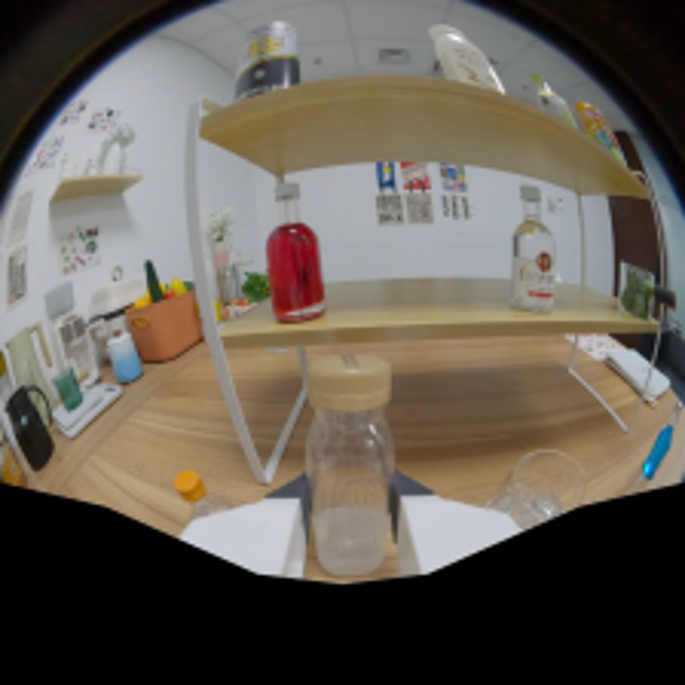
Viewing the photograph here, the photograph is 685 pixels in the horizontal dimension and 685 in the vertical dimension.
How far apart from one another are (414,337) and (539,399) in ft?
0.964

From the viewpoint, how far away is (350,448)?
94mm

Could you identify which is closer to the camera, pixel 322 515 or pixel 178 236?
pixel 322 515

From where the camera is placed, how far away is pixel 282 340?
0.171 metres

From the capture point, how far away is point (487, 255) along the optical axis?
5.807 ft

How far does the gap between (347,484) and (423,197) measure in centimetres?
203.8

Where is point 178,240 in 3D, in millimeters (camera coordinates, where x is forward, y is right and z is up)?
(1020, -775, 495)

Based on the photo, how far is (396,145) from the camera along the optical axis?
0.219 metres

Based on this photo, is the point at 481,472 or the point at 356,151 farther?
the point at 356,151

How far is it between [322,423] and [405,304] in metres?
0.136

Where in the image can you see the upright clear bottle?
[350,475]

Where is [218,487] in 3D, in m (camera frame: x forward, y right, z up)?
(0.226, -0.129, -0.149)

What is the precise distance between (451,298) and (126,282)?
2.606ft

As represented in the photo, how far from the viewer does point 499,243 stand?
5.628 ft

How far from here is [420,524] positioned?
70 mm

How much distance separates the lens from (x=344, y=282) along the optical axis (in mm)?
347

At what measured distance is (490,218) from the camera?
165.6 centimetres

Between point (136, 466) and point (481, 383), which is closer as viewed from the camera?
point (136, 466)

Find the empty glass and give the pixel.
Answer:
(539, 490)

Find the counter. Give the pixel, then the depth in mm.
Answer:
[460,420], 299 mm
